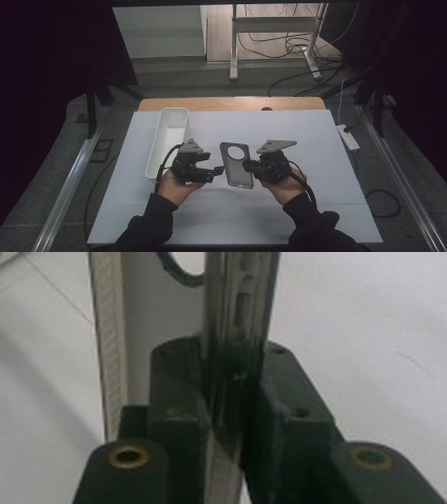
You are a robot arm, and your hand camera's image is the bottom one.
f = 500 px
Estimate the distance that separates the point at (361, 352) and the grey phone case located at (237, 255). (Unit: cm) 19.1
Quick one: depth of the point at (212, 341) (cm)? 8.1
How far is the point at (248, 375) to the point at (132, 291) (cm)? 5.0
Could you estimate how far the grey phone case located at (237, 255) is from the camera (cm)? 7.0
What distance separates the point at (361, 352) from the camera (cm)? 24.9
Straight-line distance, the point at (212, 341) to the point at (14, 401) (cm)? 18.9
